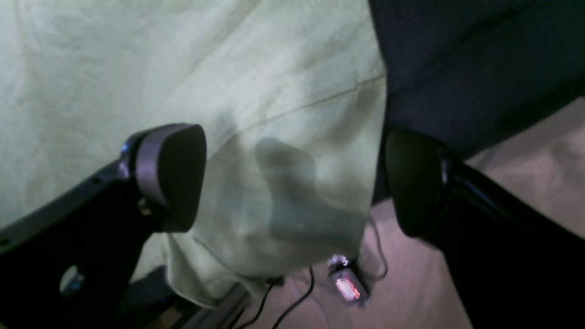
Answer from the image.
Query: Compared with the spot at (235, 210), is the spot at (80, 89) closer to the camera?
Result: nope
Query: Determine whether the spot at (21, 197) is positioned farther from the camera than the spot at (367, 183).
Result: yep
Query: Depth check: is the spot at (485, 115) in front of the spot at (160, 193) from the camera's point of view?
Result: nope
